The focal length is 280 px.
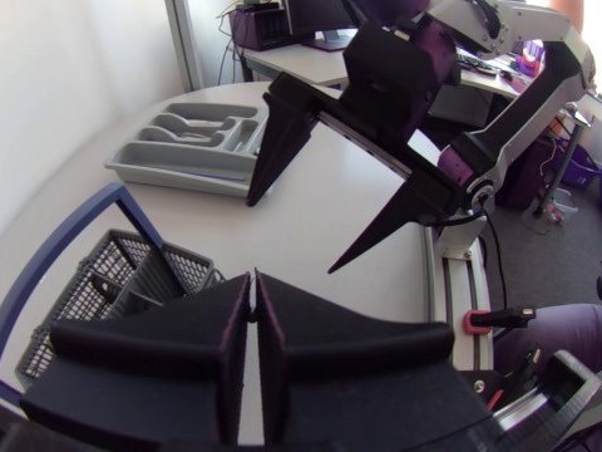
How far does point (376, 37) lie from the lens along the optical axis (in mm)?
125

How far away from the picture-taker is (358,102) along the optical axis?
169mm

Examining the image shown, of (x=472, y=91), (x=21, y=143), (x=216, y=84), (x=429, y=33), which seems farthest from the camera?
(x=472, y=91)

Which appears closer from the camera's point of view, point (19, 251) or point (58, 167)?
point (19, 251)

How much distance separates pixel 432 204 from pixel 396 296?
22.6cm

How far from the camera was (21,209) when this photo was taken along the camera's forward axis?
470 millimetres

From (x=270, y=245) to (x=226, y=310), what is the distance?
35.6cm

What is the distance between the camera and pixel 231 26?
3.770ft

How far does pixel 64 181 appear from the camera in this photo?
53.1 centimetres

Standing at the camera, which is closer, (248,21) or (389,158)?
(389,158)

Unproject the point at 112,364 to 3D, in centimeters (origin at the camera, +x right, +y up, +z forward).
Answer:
(-3.1, -2.5, 3.6)

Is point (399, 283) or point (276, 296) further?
point (399, 283)

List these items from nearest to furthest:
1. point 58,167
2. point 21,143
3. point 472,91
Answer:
point 21,143
point 58,167
point 472,91

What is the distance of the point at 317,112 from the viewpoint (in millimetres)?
196

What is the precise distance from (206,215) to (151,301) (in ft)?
0.765

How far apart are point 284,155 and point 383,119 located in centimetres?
7.2

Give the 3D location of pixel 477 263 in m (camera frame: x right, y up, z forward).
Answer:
(0.253, -0.056, 0.347)

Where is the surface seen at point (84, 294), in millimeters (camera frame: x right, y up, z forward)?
(-248, -88, 257)

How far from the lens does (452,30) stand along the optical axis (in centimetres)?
14.6

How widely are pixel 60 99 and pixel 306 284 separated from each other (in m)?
0.809

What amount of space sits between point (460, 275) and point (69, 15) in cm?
109.1

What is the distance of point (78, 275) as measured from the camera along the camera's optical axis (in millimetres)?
237

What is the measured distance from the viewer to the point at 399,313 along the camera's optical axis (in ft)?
1.143
